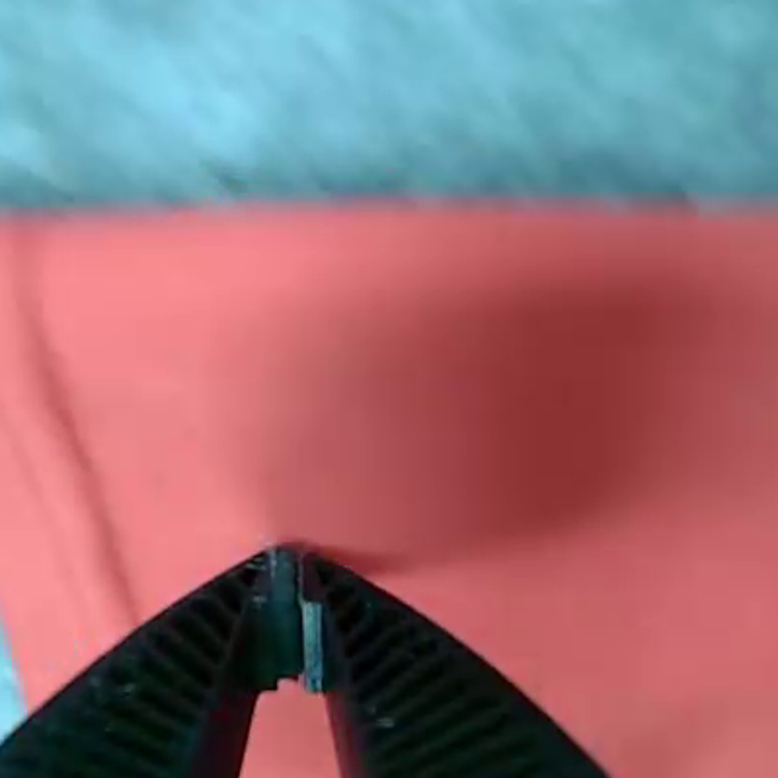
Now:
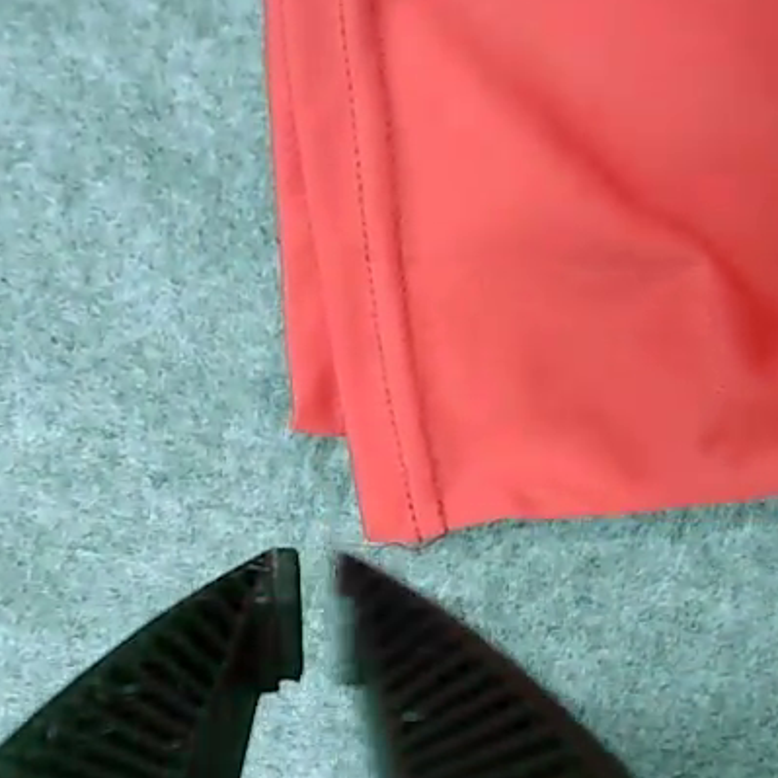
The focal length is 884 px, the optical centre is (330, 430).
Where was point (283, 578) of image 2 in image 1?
on the gripper
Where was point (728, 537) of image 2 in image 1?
out of view
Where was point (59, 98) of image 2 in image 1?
out of view
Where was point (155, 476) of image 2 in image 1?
out of view
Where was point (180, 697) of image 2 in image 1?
on the gripper
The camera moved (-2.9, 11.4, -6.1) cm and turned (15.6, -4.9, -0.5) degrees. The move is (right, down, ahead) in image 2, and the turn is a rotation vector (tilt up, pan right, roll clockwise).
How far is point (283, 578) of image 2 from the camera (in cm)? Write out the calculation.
Same point in image 1: it moves with the camera, so can't triangulate
Depth ~ 12.6 cm
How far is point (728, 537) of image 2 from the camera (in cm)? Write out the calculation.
Same point in image 1: out of view, so can't triangulate
Depth ~ 20.8 cm
